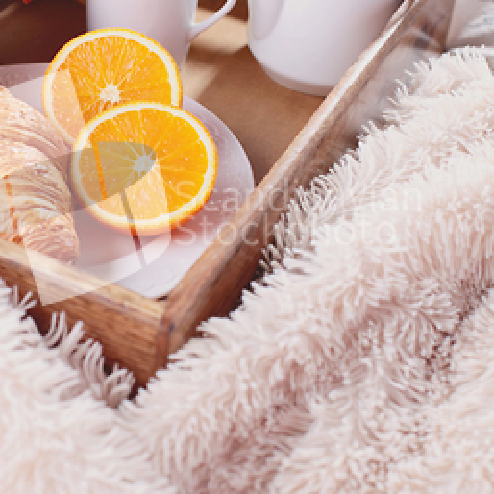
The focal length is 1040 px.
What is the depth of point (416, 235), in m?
0.486
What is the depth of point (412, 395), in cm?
47.0
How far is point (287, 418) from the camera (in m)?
0.461
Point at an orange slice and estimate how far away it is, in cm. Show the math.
Location: (145, 166)
Edge pixels: (72, 172), (218, 162)
Size in pixels = √((218 − 72)² + (172 − 162)²) = 146 px
Actual size ≈ 7.6 cm
Depth = focal length × actual size / size in pixels = 1040 × 7.6 / 146 = 54.1 cm
